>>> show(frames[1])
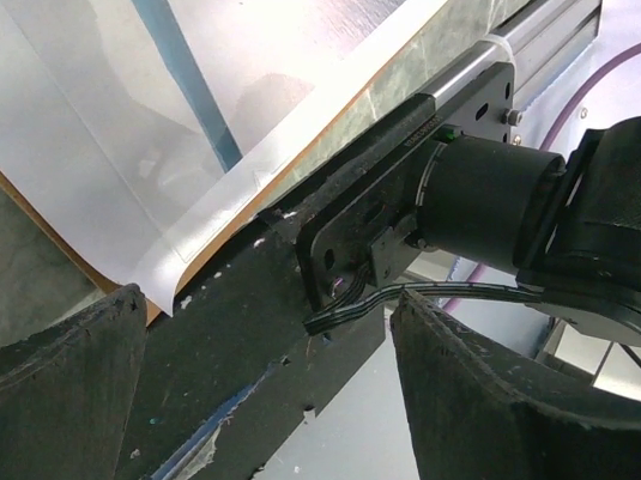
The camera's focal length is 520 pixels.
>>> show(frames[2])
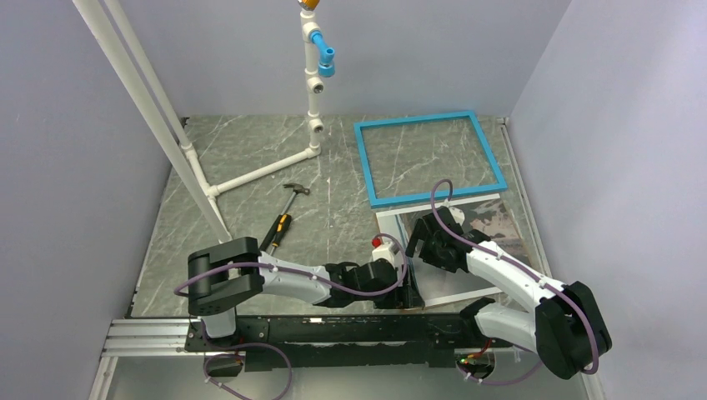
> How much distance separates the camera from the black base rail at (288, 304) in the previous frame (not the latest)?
Roughly 230 mm from the viewpoint.
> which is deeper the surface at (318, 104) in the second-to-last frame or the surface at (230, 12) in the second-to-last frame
The surface at (318, 104) in the second-to-last frame.
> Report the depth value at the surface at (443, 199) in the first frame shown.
That's 255 mm.
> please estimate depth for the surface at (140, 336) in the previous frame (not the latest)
I'd say 139 mm.
